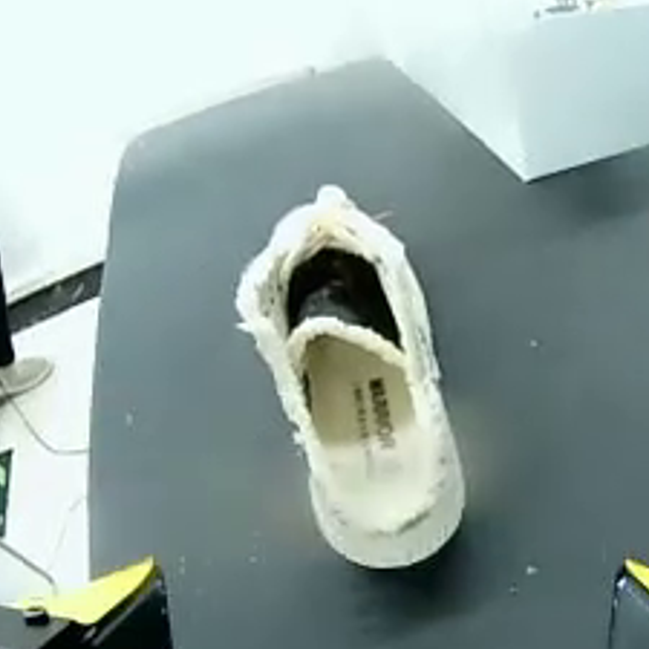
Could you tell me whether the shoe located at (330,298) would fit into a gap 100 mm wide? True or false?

true

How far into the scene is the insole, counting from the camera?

325 mm

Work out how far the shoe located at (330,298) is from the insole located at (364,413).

66 mm

